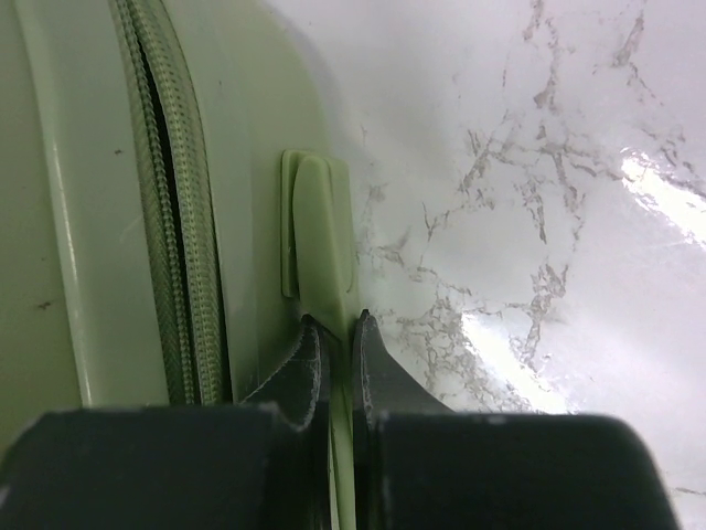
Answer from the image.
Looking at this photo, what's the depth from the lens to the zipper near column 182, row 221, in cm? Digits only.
10.3
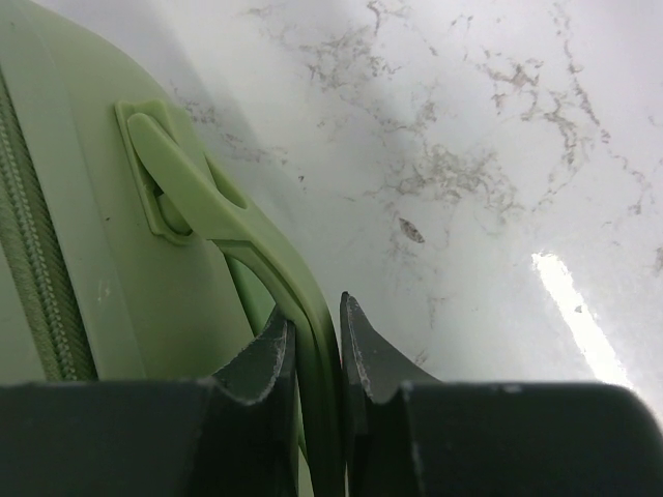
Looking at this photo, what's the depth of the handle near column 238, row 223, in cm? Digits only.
10.8
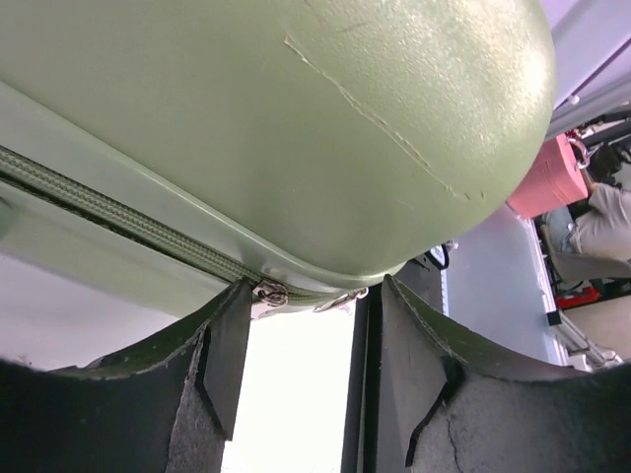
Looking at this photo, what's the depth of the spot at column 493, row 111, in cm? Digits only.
9.4
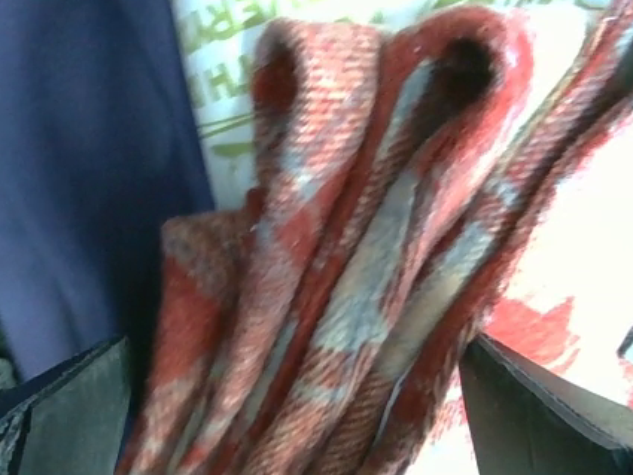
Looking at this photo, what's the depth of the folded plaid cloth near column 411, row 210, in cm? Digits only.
12.1
